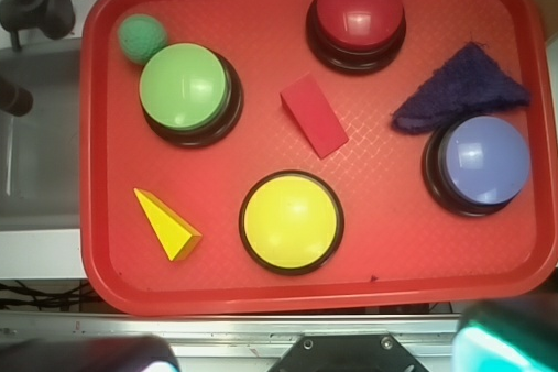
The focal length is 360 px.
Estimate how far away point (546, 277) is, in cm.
29.9
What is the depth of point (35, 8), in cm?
27.0
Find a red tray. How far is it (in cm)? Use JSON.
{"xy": [405, 252], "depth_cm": 30.4}
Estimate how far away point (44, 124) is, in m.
0.311
